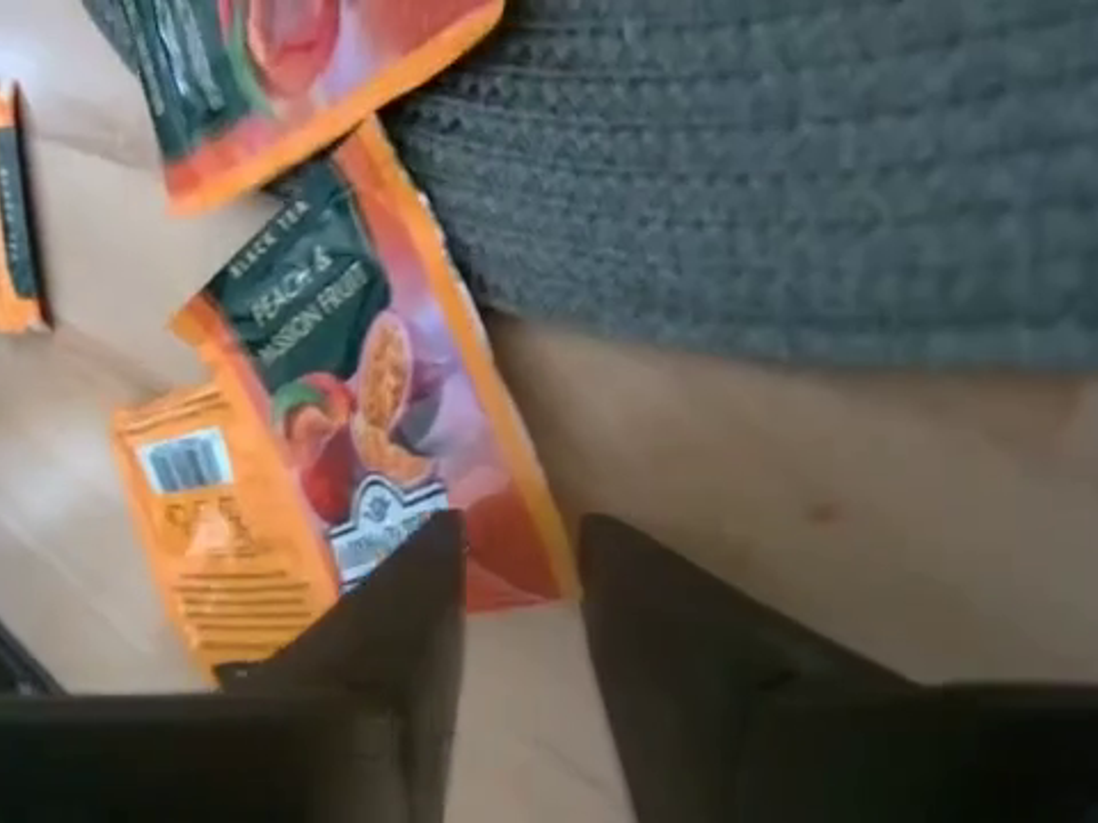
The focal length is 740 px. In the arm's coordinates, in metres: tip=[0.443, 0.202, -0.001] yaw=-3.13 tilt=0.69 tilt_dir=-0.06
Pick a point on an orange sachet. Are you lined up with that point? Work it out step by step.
Orange sachet: pixel (364, 424)
Where the gripper would land if lowered straight down: (536, 540)
Error right in the picture ≈ -0.034 m
Error up in the picture ≈ 0.010 m
Picture right, in the arm's axes = (cos(yaw), sin(yaw)) = (cos(-3.13), sin(-3.13)) = (-1.000, -0.012)
Picture up, in the arm's axes = (-sin(yaw), cos(yaw)) = (0.012, -1.000)
Move = error right × picture right + error up × picture up = -0.034 × (-1.000, -0.012) + 0.010 × (0.012, -1.000) = (0.034, -0.010) m
New position = tip + move = (0.443, 0.202) + (0.034, -0.010) = (0.477, 0.192) m
Distance to move = √(0.034² + (-0.010)²) = 0.035 m
Lined up (within 0.02 m)? 0.035 ≥ 0.02, so no
